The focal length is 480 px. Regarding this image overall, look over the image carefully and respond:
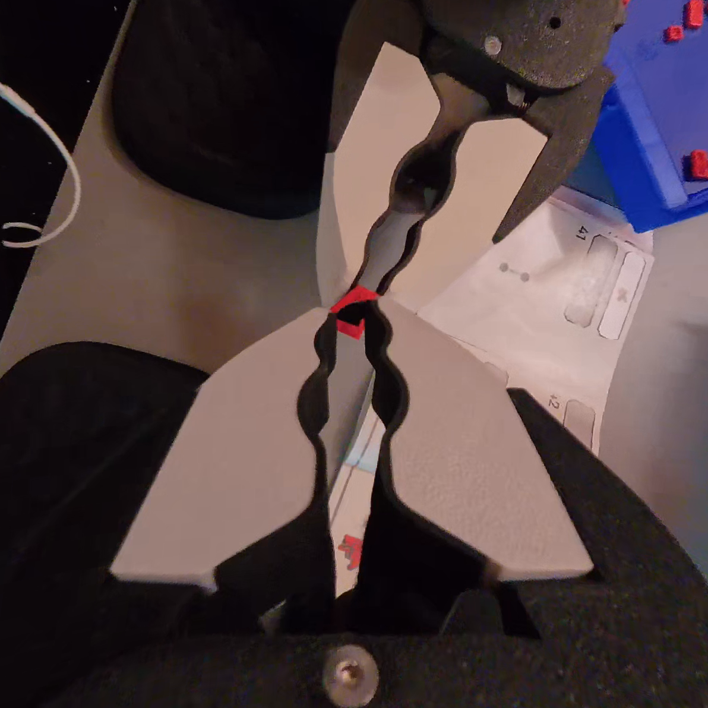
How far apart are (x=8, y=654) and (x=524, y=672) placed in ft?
0.190

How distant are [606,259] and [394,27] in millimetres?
187

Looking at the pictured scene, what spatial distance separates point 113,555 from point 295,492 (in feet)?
0.085

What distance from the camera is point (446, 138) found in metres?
0.185

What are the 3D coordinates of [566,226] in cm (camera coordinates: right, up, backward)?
(12.2, 7.4, -27.2)

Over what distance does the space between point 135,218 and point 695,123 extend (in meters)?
0.327

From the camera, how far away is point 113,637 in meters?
0.057

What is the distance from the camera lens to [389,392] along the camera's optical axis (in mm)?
100

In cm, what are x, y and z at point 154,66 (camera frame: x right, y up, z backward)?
(-9.9, 14.2, -23.5)

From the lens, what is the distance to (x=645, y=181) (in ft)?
0.775

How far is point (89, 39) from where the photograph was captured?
235 mm

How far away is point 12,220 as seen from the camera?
22.6 cm

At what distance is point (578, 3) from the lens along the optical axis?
0.156 m

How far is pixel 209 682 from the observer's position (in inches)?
1.96

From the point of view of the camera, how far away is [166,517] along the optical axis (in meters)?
0.071

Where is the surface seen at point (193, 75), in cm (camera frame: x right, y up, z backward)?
(-8.0, 13.9, -23.6)
